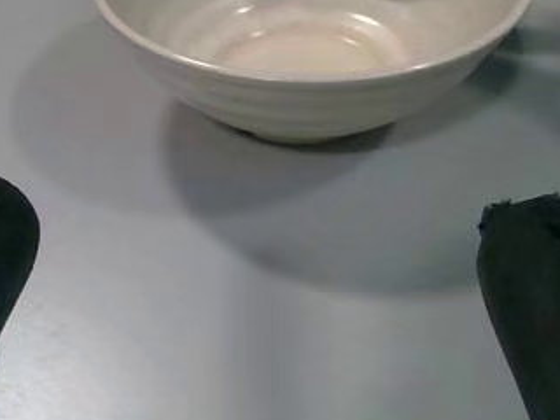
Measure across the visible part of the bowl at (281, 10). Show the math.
Actual span ≈ 14.5 cm
Endpoints: (105, 17), (526, 2)
Apparent span = √((526 − 105)² + (17 − 2)²) = 421 px
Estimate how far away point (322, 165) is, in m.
0.264
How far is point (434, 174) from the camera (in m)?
0.255
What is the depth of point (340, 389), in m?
0.202
